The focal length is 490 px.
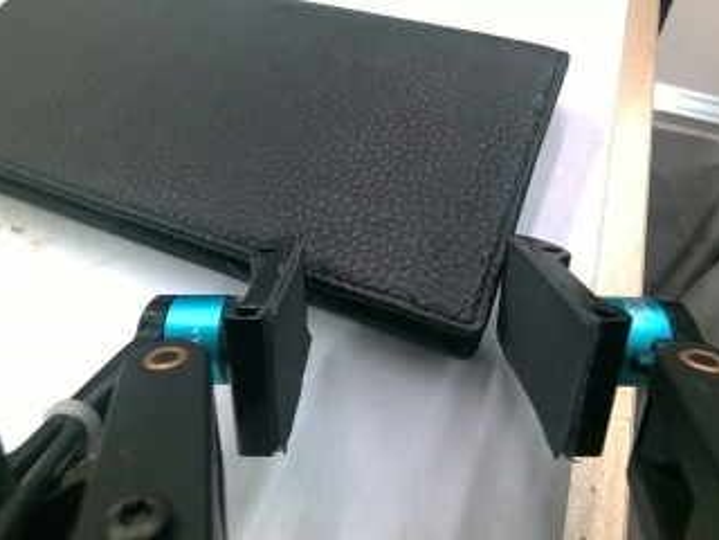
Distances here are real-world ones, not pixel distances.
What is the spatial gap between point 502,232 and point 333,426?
54 mm

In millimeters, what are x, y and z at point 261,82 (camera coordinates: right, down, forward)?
(-27, -53, 137)

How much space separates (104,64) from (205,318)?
0.352 ft

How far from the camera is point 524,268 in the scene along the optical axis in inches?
3.42

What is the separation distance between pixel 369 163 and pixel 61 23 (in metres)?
0.117

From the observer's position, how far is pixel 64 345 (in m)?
0.119

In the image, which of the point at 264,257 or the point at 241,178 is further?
the point at 241,178

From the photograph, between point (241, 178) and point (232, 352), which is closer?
point (232, 352)

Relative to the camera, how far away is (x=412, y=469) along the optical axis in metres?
0.099

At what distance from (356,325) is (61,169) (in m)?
0.085

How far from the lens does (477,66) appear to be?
13.8 cm

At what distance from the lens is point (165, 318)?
79mm

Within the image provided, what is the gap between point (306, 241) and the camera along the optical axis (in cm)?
11.0

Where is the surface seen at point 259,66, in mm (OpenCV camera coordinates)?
(-29, -58, 140)

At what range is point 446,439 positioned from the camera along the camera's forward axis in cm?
10.2

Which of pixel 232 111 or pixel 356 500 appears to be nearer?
pixel 356 500

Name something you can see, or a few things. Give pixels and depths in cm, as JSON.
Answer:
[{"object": "wallet", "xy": [257, 145], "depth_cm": 12.5}]

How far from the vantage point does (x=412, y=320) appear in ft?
0.346
